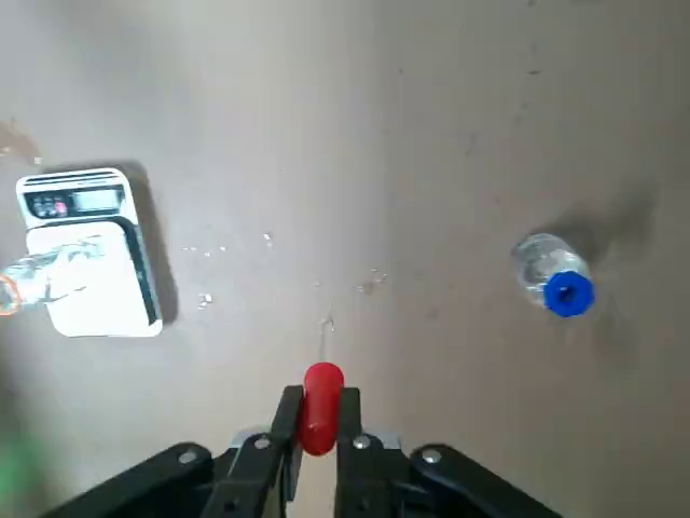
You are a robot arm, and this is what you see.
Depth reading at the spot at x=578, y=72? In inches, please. Approximately 14.5 in
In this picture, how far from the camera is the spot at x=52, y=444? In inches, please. Approximately 25.1 in
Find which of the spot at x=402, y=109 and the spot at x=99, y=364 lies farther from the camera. The spot at x=99, y=364
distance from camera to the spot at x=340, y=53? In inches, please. Approximately 15.7 in
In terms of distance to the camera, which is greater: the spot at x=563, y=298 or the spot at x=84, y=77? The spot at x=84, y=77
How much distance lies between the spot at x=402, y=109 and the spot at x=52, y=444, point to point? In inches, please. Approximately 27.7 in
